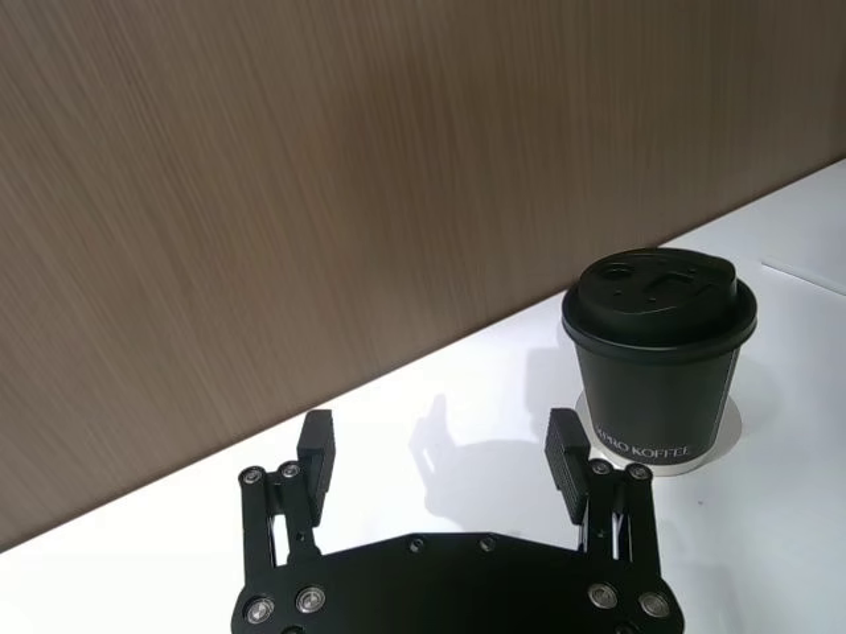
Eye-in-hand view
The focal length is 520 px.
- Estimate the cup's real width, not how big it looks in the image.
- 87 mm.
